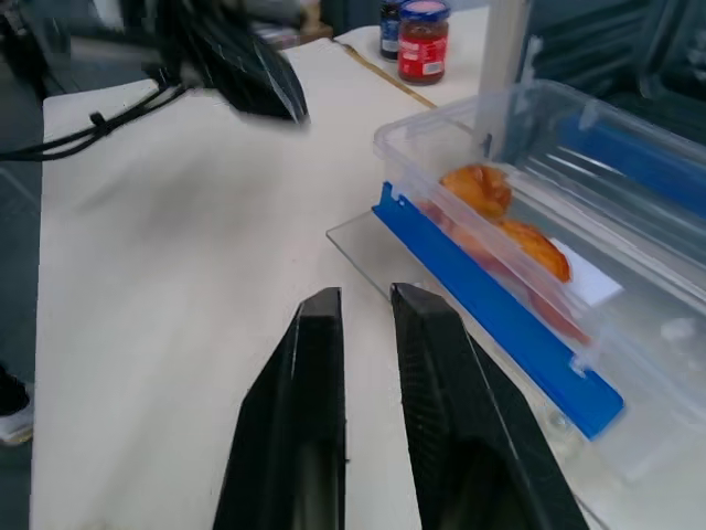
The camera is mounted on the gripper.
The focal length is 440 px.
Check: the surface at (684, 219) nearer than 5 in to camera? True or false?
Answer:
false
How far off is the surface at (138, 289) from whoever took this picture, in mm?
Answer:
Close to 295 mm.
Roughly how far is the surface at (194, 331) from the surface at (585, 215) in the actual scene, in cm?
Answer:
Roughly 25.9 cm in a straight line.
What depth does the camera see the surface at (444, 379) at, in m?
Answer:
Estimated at 0.064 m.
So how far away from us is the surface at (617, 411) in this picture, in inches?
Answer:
Maybe 6.7 in.
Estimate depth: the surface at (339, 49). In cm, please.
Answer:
Estimated at 61.2 cm.
